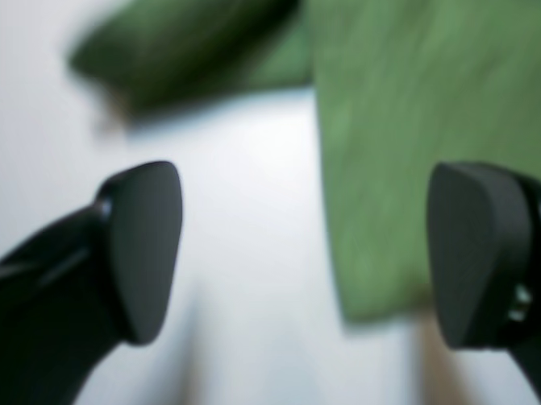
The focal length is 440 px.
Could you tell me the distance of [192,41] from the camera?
7.85 inches

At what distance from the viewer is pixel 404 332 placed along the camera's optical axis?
151 mm

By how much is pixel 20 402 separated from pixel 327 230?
0.393 ft

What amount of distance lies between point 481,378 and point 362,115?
110 millimetres

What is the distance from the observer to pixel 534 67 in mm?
181

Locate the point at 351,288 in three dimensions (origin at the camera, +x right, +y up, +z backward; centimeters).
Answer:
(3.0, -3.2, -15.9)

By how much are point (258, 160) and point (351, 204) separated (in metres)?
0.041

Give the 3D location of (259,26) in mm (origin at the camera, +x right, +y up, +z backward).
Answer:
(-4, 78, -199)

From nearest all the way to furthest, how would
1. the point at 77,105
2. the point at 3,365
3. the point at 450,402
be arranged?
the point at 3,365
the point at 450,402
the point at 77,105

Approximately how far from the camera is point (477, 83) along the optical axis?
18.2cm

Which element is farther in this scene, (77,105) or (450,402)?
(77,105)

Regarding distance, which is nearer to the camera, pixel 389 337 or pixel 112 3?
pixel 389 337

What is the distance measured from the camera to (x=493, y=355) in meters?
0.145

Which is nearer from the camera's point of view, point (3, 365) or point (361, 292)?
point (3, 365)

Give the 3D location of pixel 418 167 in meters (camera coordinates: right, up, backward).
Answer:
(0.060, 0.014, -0.173)

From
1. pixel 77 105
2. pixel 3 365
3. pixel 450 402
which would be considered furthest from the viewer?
pixel 77 105

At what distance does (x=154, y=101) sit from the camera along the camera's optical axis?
192 millimetres

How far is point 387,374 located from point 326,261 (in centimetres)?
4.5

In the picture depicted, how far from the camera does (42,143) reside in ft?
0.626

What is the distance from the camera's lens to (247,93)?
0.189 meters

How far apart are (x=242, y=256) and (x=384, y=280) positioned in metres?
0.054

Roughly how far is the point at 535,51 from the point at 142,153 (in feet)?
0.570

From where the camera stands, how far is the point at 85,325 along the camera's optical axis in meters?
0.076
